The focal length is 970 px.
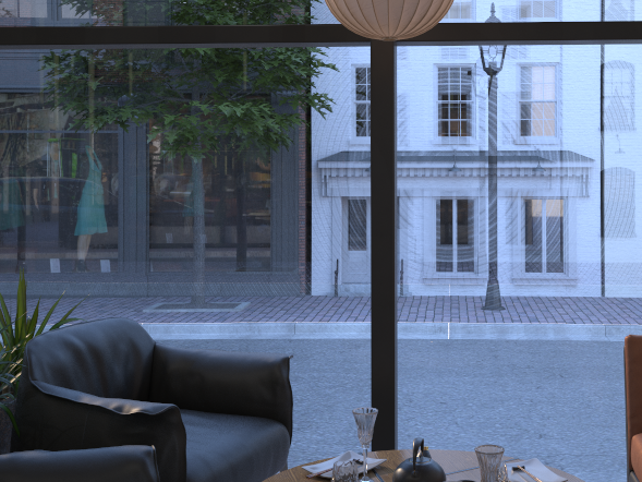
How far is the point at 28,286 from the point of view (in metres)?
4.49

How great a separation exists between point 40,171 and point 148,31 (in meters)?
0.82

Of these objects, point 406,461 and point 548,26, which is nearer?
point 406,461

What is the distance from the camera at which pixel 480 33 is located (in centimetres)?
399

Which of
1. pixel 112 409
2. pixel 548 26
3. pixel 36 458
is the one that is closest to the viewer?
pixel 36 458

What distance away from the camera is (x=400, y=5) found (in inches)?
116

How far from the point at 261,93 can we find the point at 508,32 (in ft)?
3.67

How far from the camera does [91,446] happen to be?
330 cm

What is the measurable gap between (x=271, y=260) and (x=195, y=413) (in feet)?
2.54

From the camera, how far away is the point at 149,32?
164 inches

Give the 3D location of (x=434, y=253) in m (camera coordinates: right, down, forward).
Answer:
(0.50, 0.05, 4.23)

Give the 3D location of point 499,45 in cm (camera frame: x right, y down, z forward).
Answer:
(78, -85, 412)

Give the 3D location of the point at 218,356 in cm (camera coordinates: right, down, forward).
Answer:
(-42, 47, 406)

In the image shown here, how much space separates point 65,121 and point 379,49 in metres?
1.47

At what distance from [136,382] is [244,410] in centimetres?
46

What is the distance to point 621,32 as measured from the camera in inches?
154

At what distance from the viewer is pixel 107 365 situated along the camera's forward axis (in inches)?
153

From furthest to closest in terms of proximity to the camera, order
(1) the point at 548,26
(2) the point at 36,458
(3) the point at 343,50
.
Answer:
(3) the point at 343,50
(1) the point at 548,26
(2) the point at 36,458

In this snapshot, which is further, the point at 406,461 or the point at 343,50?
the point at 343,50

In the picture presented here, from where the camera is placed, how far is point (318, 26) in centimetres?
408

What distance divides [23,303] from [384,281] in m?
1.48

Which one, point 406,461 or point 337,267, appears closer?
point 406,461

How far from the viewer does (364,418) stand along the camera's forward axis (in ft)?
10.0
